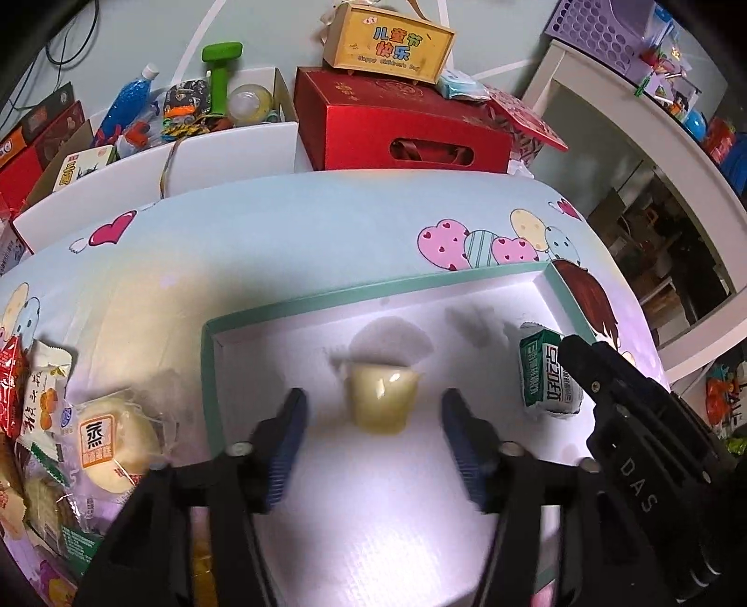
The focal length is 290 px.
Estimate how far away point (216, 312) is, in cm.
17.5
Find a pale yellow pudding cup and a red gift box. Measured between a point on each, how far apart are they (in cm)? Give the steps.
Pale yellow pudding cup: pixel (381, 397), depth ≈ 14.1 cm
Red gift box: pixel (402, 131), depth ≈ 32.4 cm
Offset in the image plane ≈ 29.6 cm
Depth offset = 32.4 - 14.1 = 18.3 cm
Straight-line distance = √(offset in the image plane² + depth offset²) = √(29.6² + 18.3²) = 34.8 cm
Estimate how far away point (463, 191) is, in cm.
30.3
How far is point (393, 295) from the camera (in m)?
0.192
